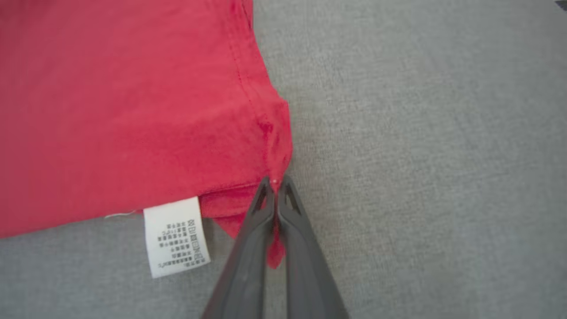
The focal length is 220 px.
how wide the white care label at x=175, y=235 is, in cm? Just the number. 2.7
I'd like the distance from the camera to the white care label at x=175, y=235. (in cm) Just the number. 10.0
